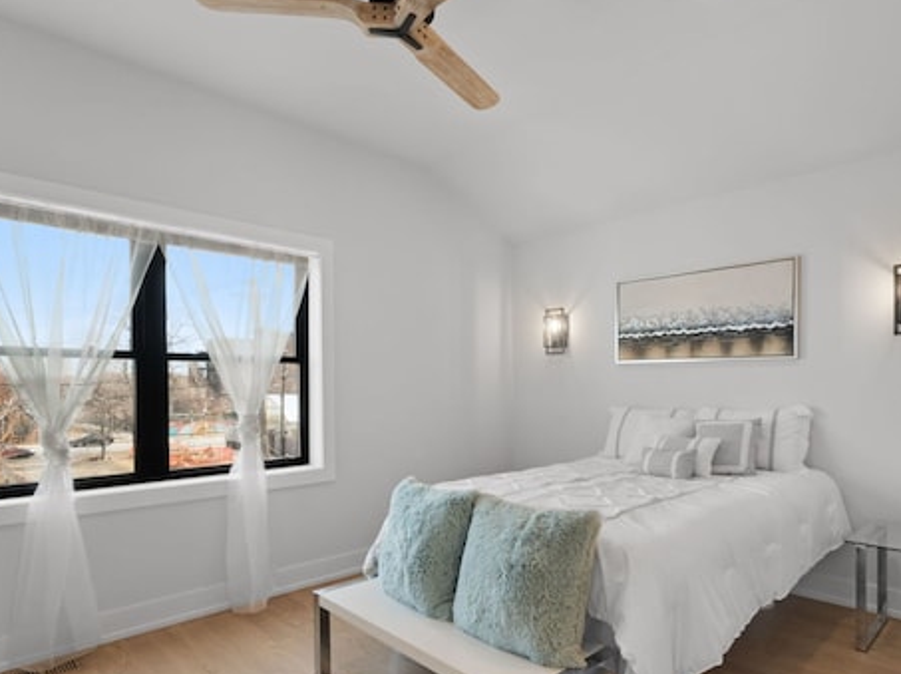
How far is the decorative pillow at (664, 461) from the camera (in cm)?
324.1
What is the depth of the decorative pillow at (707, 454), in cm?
324.6
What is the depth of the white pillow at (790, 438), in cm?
339.5
